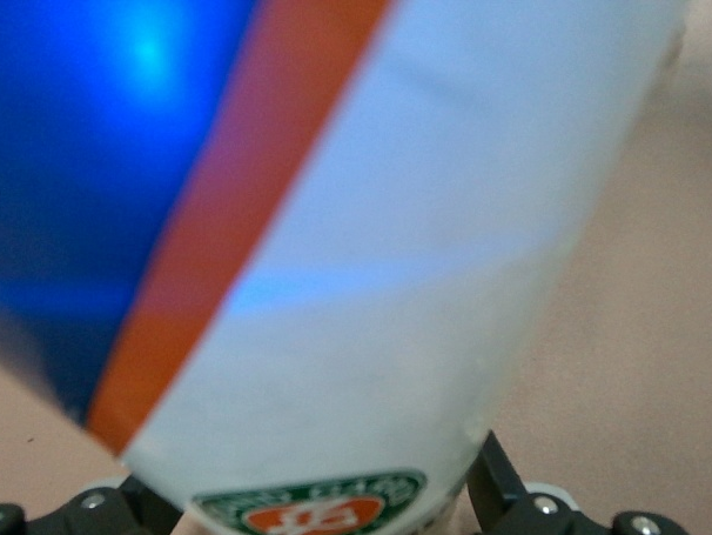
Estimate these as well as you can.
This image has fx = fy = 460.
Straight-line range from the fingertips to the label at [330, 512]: 3.3 inches.
